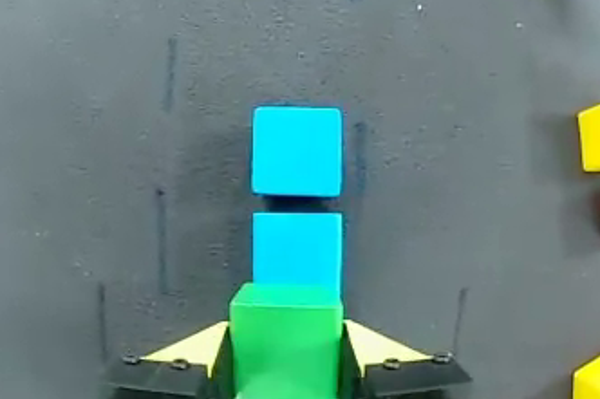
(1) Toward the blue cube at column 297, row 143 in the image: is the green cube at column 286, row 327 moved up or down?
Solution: up
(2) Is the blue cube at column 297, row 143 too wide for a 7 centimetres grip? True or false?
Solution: false
